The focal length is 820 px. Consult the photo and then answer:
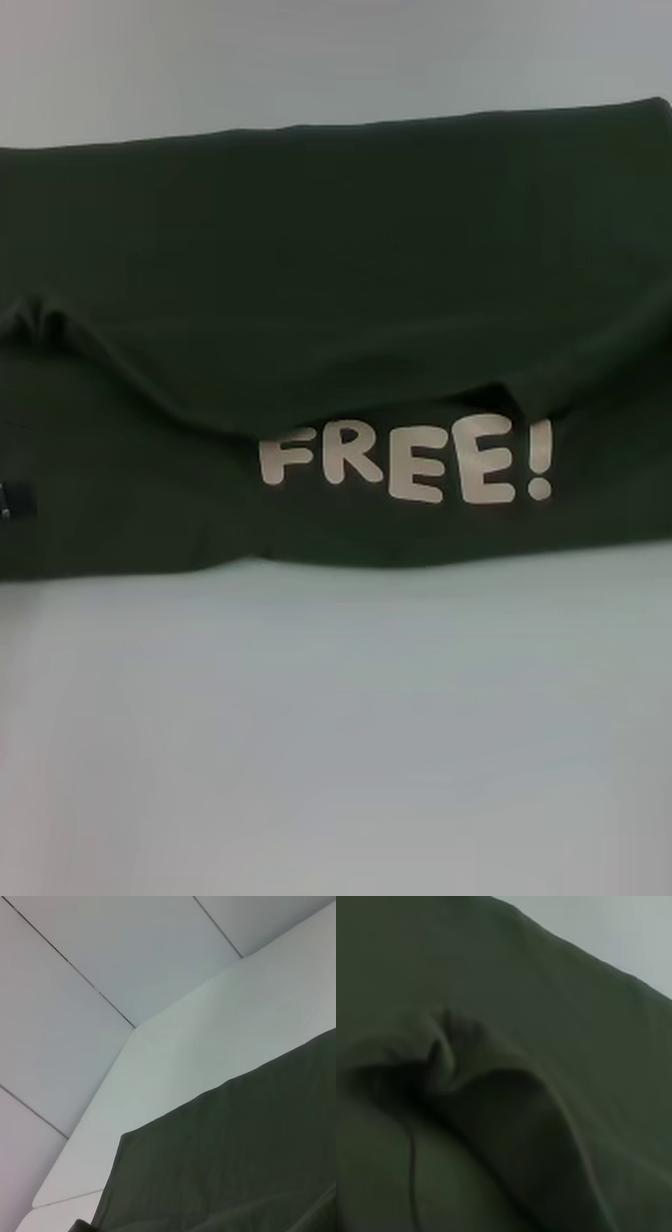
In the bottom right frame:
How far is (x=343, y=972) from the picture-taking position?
13.88 inches

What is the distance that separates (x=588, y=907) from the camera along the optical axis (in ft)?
2.30

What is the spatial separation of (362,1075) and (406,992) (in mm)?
88

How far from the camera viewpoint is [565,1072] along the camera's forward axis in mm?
449

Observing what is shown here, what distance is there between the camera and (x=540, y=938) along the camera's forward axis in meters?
0.56

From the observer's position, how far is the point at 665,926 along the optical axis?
0.86 metres

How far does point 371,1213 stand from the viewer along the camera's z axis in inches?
10.26

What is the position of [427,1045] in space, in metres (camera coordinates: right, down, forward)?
(-0.029, -0.007, 0.313)

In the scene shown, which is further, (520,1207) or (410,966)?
(410,966)

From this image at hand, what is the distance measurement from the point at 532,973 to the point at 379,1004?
0.17m

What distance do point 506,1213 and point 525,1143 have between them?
0.093 feet

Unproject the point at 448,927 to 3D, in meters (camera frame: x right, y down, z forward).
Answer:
(-0.031, -0.076, 0.462)

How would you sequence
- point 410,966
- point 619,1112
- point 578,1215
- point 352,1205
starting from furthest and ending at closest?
point 619,1112, point 410,966, point 578,1215, point 352,1205

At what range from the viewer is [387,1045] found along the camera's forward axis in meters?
0.31

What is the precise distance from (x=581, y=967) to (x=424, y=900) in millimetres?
154

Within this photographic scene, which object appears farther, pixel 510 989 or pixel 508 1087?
pixel 510 989

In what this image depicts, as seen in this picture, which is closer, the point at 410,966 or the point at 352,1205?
the point at 352,1205

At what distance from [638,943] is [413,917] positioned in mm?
345

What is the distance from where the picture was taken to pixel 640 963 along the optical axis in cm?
70.3

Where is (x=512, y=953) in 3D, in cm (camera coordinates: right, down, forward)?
(0.5, -6.7, 50.7)

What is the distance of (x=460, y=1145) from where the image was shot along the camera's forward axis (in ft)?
1.07

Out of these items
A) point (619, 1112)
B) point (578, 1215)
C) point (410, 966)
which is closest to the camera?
point (578, 1215)

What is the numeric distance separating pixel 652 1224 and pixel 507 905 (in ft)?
0.81
